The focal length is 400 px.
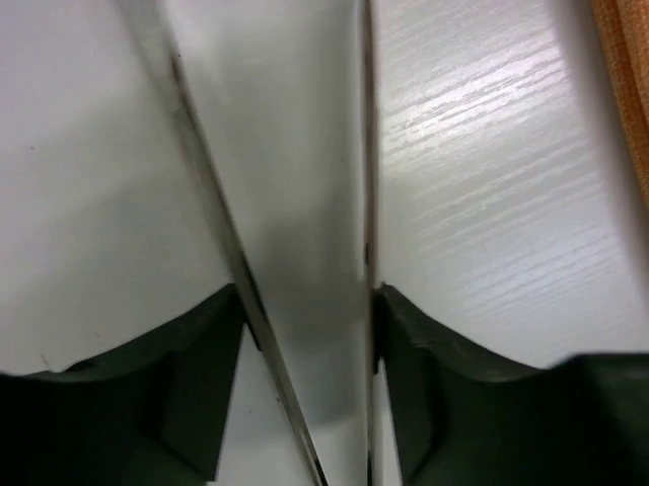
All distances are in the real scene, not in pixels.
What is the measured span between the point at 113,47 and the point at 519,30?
5.00 inches

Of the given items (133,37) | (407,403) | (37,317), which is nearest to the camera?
(407,403)

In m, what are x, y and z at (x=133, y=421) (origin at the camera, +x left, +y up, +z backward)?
(0.033, -0.030, -0.066)

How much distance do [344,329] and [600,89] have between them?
0.118 meters

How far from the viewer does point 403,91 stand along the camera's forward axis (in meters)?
0.127

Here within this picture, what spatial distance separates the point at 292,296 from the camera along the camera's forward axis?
0.148 m

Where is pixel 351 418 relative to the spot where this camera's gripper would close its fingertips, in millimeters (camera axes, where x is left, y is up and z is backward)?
(-16, -54, -14)

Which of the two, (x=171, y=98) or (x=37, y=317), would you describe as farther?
(x=37, y=317)

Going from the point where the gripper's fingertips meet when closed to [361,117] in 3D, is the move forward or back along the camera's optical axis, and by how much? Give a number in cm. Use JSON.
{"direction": "back", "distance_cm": 2.0}

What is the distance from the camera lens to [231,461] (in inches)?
6.72

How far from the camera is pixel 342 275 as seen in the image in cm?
14.5

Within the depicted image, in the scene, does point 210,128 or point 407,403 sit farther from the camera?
point 210,128

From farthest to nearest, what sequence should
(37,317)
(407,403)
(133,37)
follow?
1. (37,317)
2. (133,37)
3. (407,403)

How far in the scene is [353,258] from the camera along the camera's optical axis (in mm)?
143

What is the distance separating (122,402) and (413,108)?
0.113m

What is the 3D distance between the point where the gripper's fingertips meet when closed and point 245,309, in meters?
0.025

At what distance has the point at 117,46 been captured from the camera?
12.4 centimetres

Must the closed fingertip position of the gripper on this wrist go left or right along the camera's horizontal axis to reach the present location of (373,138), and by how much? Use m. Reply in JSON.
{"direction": "right", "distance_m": 0.022}

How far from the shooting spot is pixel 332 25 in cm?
12.2

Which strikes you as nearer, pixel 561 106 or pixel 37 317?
pixel 561 106

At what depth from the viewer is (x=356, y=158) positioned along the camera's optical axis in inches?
5.24

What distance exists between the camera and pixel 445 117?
0.129 m

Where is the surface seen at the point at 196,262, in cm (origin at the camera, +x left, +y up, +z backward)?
(4.8, -0.7, -14.4)

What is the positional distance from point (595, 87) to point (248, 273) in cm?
13.1

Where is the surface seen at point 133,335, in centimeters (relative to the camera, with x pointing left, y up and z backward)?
(7.6, -3.6, -15.3)

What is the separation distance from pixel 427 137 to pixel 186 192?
0.084m

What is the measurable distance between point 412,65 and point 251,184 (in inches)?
2.55
